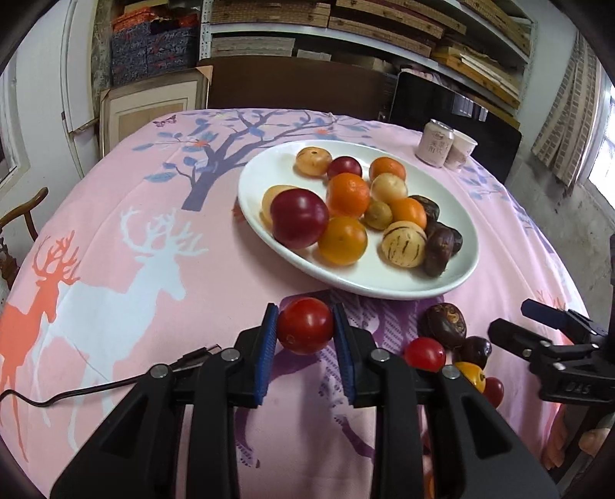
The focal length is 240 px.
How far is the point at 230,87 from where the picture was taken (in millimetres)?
846

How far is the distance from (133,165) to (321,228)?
307 mm

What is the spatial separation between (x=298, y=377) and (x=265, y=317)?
58 mm

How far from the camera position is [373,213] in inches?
8.35

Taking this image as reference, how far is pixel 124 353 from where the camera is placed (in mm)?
115

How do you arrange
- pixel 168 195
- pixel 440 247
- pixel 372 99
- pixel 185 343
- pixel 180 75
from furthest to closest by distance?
pixel 372 99, pixel 180 75, pixel 168 195, pixel 440 247, pixel 185 343

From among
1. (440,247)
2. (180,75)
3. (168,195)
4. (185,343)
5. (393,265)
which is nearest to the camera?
(185,343)

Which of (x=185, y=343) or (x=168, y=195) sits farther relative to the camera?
(x=168, y=195)

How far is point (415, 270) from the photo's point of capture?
0.192 meters

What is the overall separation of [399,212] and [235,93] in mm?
1037

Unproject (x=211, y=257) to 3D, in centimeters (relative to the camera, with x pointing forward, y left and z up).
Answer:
(18.5, 7.6, -0.4)

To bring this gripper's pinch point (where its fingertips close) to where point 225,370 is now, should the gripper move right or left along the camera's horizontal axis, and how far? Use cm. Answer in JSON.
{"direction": "left", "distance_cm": 2.5}

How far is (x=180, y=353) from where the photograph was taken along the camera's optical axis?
0.420 ft

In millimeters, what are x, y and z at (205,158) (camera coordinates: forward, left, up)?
(296, 140, 135)

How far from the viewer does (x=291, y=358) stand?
141 mm

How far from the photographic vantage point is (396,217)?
0.210 metres

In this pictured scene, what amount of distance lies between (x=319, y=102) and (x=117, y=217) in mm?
1047

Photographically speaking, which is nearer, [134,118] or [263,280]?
[263,280]

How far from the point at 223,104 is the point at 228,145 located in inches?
31.87

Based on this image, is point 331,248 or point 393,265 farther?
point 393,265

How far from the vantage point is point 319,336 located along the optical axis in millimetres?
106

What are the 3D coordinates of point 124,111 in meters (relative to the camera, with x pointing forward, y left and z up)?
(0.766, 0.900, 0.712)

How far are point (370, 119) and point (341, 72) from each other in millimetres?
285

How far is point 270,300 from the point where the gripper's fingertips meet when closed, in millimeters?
44

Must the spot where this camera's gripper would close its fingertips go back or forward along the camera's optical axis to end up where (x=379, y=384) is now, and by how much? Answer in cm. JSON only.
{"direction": "back", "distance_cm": 6.6}

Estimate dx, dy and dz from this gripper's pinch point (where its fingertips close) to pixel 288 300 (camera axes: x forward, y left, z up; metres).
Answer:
(0.040, 0.011, 0.000)

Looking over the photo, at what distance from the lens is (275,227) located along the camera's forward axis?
15.3 cm
